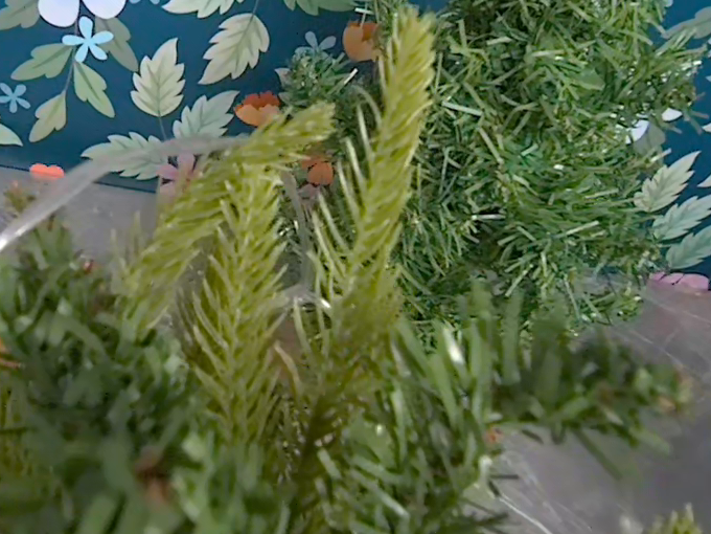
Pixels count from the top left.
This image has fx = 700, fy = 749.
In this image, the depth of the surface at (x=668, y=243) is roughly 850 mm.
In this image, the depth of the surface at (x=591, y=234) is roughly 368 mm.
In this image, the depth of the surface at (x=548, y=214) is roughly 359 mm.
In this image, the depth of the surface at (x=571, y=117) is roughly 325 mm.
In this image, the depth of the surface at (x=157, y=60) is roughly 549 mm.
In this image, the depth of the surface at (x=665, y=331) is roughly 805 mm.
